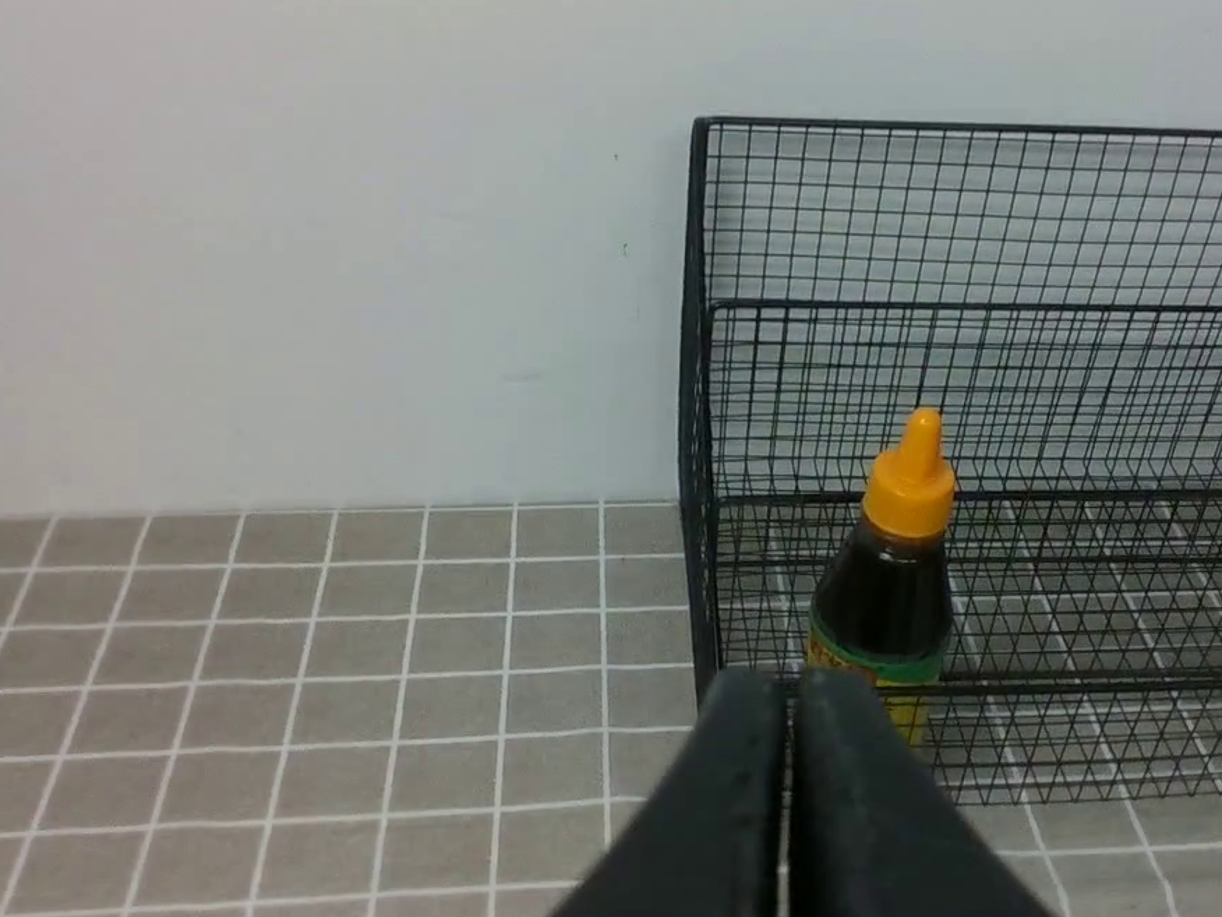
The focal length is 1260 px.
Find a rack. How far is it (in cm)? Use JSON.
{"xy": [1150, 295], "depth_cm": 66.4}
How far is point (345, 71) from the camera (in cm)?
52.7
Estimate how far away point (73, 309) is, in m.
0.590
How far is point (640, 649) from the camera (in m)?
0.645
